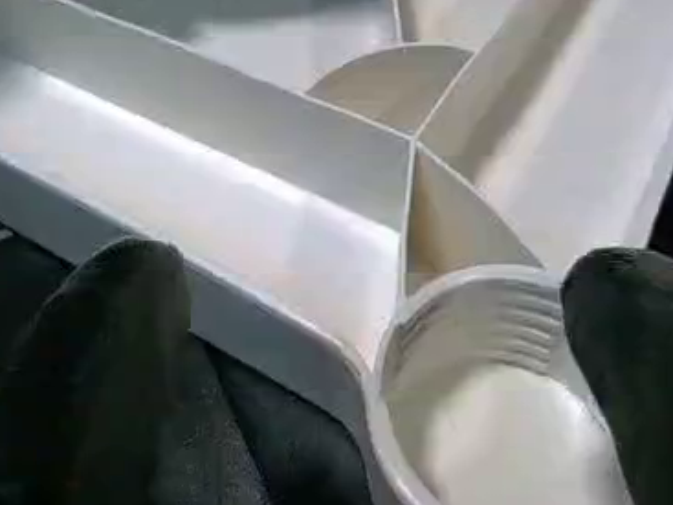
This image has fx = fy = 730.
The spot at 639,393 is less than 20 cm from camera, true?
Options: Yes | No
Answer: Yes
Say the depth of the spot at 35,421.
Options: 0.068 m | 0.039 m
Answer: 0.068 m
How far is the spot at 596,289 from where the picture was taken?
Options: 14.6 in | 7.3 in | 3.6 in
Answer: 3.6 in
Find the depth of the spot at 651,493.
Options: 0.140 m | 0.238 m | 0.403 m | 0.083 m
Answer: 0.083 m
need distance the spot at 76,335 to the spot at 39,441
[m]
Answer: 0.015 m
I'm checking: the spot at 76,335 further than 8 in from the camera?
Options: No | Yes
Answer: No
